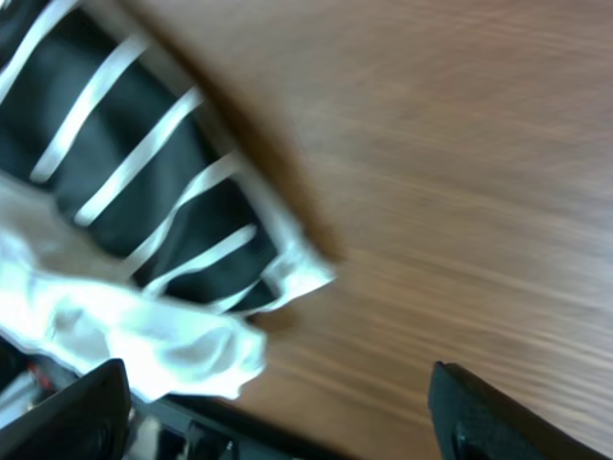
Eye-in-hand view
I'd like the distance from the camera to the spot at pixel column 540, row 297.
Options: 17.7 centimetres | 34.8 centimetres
17.7 centimetres
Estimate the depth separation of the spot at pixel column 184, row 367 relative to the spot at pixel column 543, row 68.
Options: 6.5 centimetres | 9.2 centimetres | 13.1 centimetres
9.2 centimetres
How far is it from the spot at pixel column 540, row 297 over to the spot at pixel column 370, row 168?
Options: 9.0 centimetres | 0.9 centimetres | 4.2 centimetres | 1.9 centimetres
9.0 centimetres
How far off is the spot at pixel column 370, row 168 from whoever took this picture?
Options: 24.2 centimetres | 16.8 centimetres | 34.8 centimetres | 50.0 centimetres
16.8 centimetres
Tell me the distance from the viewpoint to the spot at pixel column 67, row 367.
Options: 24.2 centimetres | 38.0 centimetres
38.0 centimetres
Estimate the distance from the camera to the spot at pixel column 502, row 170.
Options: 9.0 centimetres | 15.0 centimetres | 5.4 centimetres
15.0 centimetres
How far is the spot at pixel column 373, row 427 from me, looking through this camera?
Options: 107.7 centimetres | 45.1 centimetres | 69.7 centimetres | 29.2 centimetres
29.2 centimetres
